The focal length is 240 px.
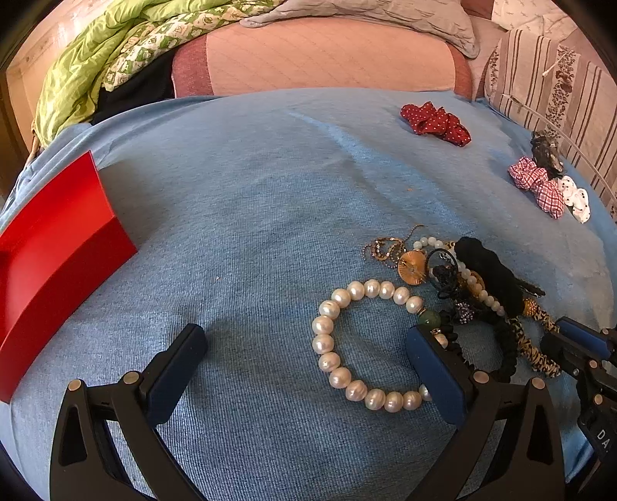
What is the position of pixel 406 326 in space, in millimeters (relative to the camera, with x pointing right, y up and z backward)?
(51, -35, -109)

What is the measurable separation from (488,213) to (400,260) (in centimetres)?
12.2

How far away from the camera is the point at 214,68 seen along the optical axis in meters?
0.357

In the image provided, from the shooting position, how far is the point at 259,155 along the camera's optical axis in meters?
0.209

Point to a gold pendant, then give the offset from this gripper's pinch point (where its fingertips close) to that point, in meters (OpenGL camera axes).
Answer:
(413, 266), offset (0.062, 0.030, 0.003)

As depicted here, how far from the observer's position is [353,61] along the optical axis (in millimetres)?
389

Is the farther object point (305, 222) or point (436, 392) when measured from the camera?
point (305, 222)

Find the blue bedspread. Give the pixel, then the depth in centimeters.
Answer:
(270, 200), 16.8 centimeters

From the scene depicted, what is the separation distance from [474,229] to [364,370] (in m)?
0.140

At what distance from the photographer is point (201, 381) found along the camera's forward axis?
92 mm

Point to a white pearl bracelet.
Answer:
(347, 343)

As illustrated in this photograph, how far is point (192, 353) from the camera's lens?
0.089 m

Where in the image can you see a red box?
[50, 247]

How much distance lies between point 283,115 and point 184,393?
1.041 feet

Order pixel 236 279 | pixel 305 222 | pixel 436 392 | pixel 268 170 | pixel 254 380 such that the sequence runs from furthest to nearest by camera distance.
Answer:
pixel 268 170, pixel 305 222, pixel 236 279, pixel 254 380, pixel 436 392

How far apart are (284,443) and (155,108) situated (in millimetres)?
547

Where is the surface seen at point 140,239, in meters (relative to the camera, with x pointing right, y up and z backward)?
(-0.126, 0.014, -0.148)

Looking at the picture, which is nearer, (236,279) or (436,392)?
(436,392)

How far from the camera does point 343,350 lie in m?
0.103

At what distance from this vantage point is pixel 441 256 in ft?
0.413

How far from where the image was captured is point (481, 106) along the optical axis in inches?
16.13
